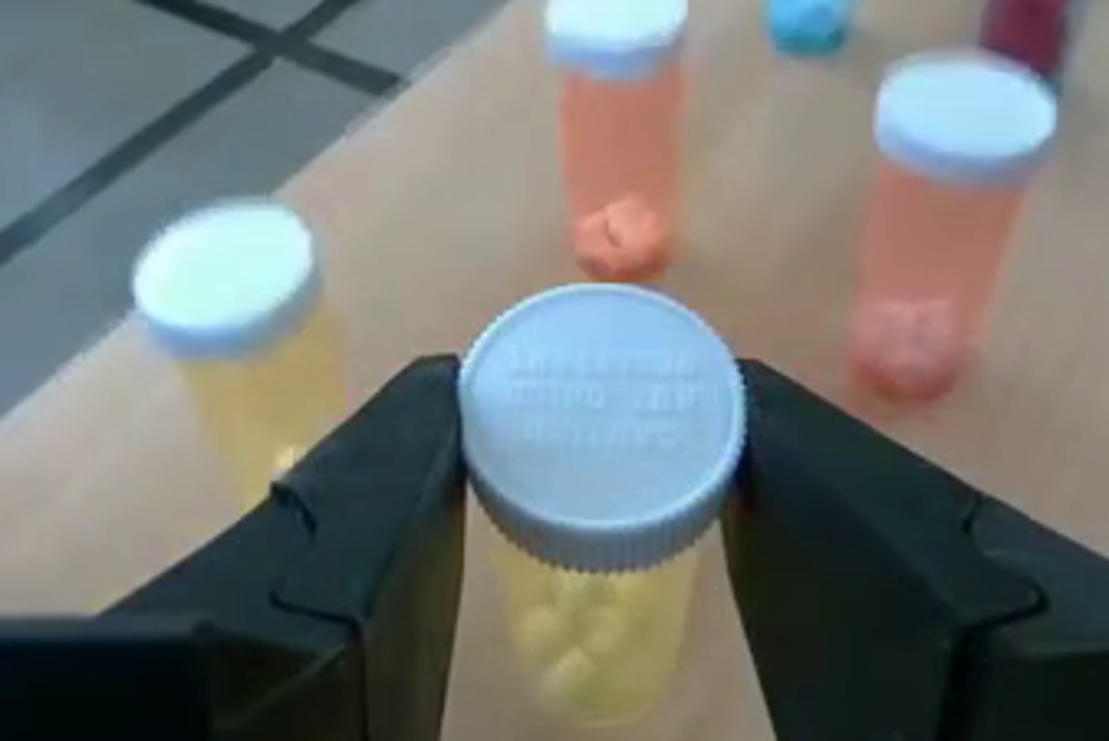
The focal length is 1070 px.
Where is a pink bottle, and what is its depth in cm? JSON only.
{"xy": [969, 113], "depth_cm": 16.2}
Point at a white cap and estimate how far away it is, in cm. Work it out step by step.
Location: (603, 386)
Endpoints: (602, 284), (602, 571)
Size in the image = 571 − 284 = 287 px
Actual size ≈ 2.6 cm
Distance = focal length × actual size / size in the image = 1070 × 2.6 / 287 = 9.7 cm
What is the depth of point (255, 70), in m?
2.065
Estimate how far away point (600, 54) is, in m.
0.186
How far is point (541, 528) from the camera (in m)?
0.086
